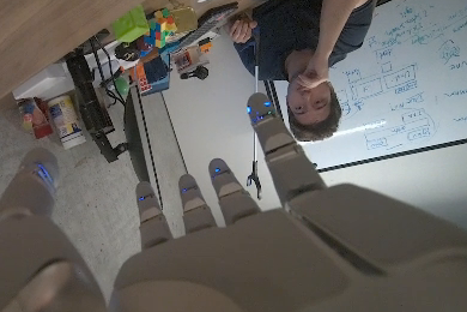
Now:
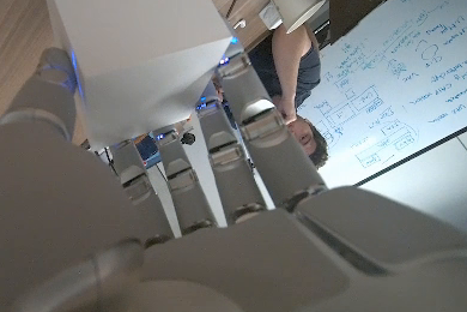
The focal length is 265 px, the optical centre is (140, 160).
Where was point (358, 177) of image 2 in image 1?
[358, 156]
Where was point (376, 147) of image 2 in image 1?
[389, 131]
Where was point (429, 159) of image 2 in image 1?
[435, 156]
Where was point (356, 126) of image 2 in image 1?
[378, 104]
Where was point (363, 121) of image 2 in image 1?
[387, 101]
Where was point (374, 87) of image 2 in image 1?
[415, 66]
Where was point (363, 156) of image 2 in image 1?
[371, 137]
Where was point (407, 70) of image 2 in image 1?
[460, 56]
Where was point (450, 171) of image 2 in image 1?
[449, 173]
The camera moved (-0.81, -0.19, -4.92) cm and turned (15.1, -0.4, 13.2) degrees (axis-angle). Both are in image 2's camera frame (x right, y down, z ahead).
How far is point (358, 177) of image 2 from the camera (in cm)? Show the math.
Same point in image 1: (358, 156)
Lens distortion: small
Corrected for the turn = (358, 156) rotated by (-15.1, 0.4, -13.2) degrees = (364, 175)
Parallax in x = 364 - 358 = 6 px, too small to triangulate
Depth by eye ≈ 165.9 cm
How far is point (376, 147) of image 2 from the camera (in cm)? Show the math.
Same point in image 1: (389, 131)
Lens distortion: small
Corrected for the turn = (389, 131) rotated by (-15.1, 0.4, -13.2) degrees = (382, 145)
Parallax in x = 382 - 376 = 6 px, too small to triangulate
Depth by eye ≈ 159.9 cm
